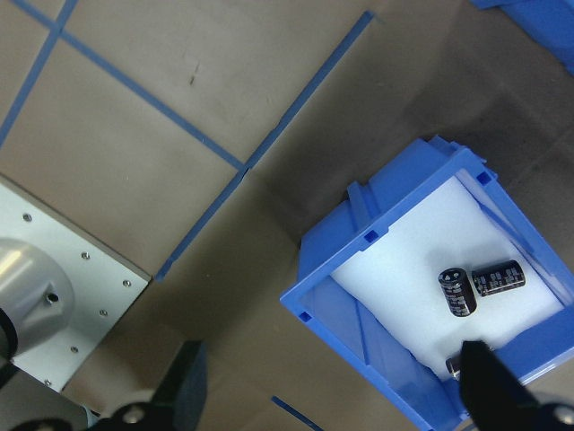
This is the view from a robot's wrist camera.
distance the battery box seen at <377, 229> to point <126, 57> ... 314 mm
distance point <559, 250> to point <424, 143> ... 220 mm
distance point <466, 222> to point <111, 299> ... 440 mm
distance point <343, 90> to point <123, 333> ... 421 mm
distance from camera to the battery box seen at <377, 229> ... 337 mm
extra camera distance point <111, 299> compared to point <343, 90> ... 100 mm
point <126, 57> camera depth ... 432 mm
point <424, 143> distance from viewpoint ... 420 mm
